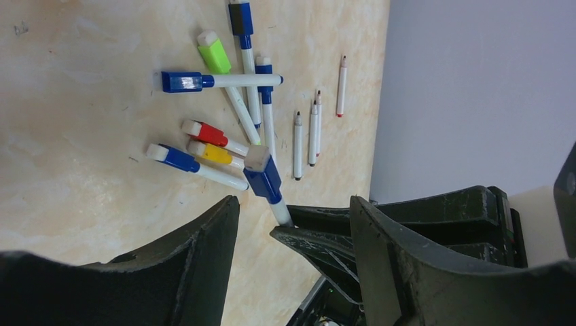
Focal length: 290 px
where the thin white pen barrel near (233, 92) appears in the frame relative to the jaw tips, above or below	Above
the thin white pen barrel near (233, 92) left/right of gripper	Left
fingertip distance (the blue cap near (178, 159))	9.4 cm
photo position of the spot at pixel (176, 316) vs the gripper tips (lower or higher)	Lower
